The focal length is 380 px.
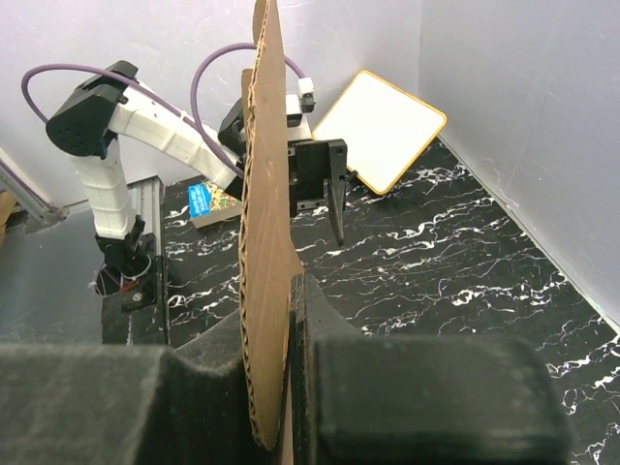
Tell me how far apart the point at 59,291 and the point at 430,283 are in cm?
77.0

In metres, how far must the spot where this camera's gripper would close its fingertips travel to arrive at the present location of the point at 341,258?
0.61

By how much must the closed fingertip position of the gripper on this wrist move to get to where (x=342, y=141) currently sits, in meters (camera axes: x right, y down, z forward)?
(0.046, -0.129, 0.304)

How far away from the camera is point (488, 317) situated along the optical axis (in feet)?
2.07

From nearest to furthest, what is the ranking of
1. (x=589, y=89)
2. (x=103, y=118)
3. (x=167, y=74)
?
(x=103, y=118) < (x=589, y=89) < (x=167, y=74)

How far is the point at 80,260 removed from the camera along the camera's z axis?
34.09 inches

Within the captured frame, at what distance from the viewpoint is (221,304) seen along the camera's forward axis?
726mm

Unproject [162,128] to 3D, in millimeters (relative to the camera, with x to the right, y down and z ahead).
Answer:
(-197, -143, 502)

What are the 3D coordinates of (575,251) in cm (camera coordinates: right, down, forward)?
(45.7, 2.6, 64.9)

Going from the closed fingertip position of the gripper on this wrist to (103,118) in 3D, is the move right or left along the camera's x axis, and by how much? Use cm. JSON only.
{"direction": "left", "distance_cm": 25.7}

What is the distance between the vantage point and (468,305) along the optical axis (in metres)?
0.65

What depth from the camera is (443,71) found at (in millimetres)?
888

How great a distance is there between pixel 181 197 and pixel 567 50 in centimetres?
82.6

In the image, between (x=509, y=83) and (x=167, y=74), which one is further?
(x=167, y=74)

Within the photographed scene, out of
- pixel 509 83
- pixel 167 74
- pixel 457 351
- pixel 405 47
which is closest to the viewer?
pixel 457 351

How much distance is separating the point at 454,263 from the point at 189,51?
702 mm

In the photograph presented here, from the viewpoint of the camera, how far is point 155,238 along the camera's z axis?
0.86m

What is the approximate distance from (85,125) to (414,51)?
0.79 meters

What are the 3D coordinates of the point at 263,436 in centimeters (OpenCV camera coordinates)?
(-0.9, 4.1, 7.7)

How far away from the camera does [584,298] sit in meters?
0.63

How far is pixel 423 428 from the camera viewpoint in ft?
0.10

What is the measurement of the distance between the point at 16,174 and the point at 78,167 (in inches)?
19.03

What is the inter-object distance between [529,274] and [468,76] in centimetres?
43.3

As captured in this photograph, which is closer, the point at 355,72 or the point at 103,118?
the point at 103,118

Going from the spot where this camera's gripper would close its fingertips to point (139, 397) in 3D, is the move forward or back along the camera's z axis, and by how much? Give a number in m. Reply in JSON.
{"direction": "back", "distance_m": 0.115}

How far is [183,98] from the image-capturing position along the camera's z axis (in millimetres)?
883
